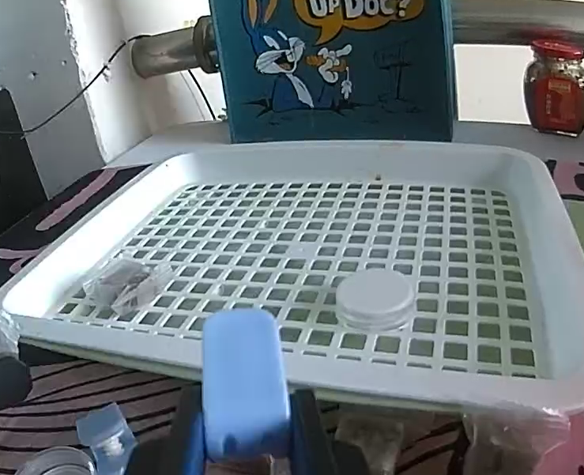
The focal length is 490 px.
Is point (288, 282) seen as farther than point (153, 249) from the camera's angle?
No

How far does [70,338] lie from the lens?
0.664 ft

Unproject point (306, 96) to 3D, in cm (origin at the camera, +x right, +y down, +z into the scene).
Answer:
(1.7, -15.6, 52.4)

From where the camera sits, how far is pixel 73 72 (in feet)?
1.786

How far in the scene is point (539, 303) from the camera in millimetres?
224

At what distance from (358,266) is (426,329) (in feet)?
0.213

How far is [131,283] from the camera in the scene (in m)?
0.248

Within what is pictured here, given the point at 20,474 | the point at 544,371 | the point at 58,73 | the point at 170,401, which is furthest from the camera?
the point at 58,73

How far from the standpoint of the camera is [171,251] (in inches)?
12.41

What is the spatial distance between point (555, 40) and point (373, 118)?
24.9cm

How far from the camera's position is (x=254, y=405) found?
10.6 centimetres

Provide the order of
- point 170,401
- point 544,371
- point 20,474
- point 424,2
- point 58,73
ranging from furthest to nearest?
point 58,73 → point 424,2 → point 170,401 → point 544,371 → point 20,474

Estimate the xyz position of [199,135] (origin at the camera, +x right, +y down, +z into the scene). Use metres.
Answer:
(-0.118, -0.134, 0.615)

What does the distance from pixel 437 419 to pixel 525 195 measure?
0.617 feet

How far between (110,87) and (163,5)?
0.663 feet

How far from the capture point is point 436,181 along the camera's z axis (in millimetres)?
360

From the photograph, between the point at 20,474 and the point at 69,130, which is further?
the point at 69,130

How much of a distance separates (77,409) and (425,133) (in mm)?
418

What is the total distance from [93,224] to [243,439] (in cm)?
26.1

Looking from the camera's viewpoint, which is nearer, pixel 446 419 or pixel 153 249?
pixel 446 419

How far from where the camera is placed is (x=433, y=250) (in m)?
0.280

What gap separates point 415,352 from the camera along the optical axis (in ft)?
0.678

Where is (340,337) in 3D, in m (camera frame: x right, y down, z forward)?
(0.023, 0.046, 0.221)
